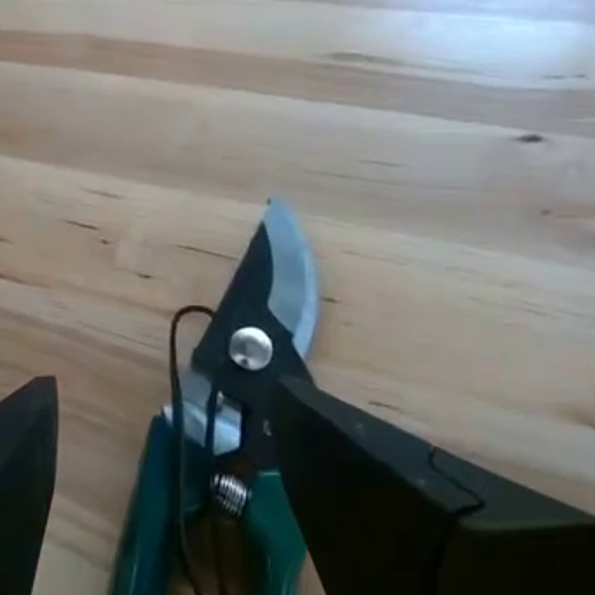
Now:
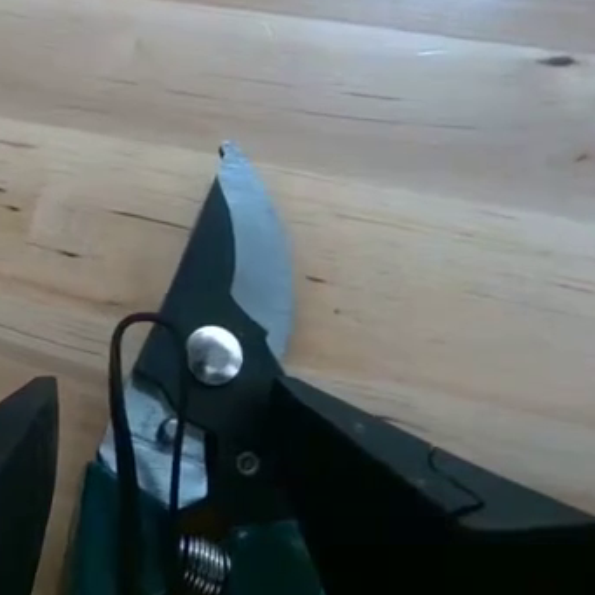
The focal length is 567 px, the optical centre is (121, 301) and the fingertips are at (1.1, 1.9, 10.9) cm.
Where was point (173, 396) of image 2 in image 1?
[219, 377]
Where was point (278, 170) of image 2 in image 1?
[307, 217]
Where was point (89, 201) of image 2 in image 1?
[162, 238]
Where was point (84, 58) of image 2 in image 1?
[160, 131]
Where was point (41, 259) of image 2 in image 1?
[124, 279]
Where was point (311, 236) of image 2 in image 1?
[329, 267]
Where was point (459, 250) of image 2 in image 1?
[444, 280]
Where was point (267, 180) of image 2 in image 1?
[299, 225]
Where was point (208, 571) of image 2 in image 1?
[233, 497]
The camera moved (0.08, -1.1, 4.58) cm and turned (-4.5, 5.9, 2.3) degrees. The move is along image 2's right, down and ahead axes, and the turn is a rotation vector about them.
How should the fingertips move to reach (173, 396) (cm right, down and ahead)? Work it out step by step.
In image 1: (219, 377)
Lens distortion: small
Without the rotation = (219, 377) rotated by (4.5, -5.9, -2.3) degrees = (161, 329)
Parallax in y = 329 - 396 = -67 px
Pixels from centre = 329 - 301 = 28 px
Depth = (focal length * move down - pixels from centre * move ahead) / parallax = (567 * (-1.1) - 28 * 4.58) / (-67) = (-623.7 - 128.24) / (-67) = -751.94 / (-67) = 11.2 cm
Right of the camera = (x - centre x) * depth / focal length = (173 - 121) * 11.2 / 567 = 1.0 cm
Down from the camera = (y - centre y) * depth / focal length = (396 - 301) * 11.2 / 567 = 1.9 cm
Offset = (right, down, depth) - fingertips = (1.0, 1.9, 11.2) - (1.1, 1.9, 10.9) = (-0.1, 0.0, 0.3) cm
Is that point where the fingertips would close? yes
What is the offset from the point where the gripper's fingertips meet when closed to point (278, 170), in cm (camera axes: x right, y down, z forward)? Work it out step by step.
In image 1: (307, 217)
Lens distortion: small
Without the rotation = (307, 217) rotated by (4.5, -5.9, -2.3) degrees = (242, 168)
Parallax in x = 242 - 278 = -36 px
Pixels from centre = 242 - 121 = 121 px
Depth = (focal length * move right - pixels from centre * move ahead) / parallax = (567 * 0.08 - 121 * 4.58) / (-36) = (45.36 - 554.18) / (-36) = -508.82 / (-36) = 14.1 cm
Right of the camera = (x - centre x) * depth / focal length = (278 - 121) * 14.1 / 567 = 3.9 cm
Down from the camera = (y - centre y) * depth / focal length = (170 - 301) * 14.1 / 567 = -3.3 cm
Offset = (right, down, depth) - fingertips = (3.9, -3.3, 14.1) - (1.1, 1.9, 10.9) = (2.8, -5.2, 3.2) cm
Is that point where the fingertips would close? no
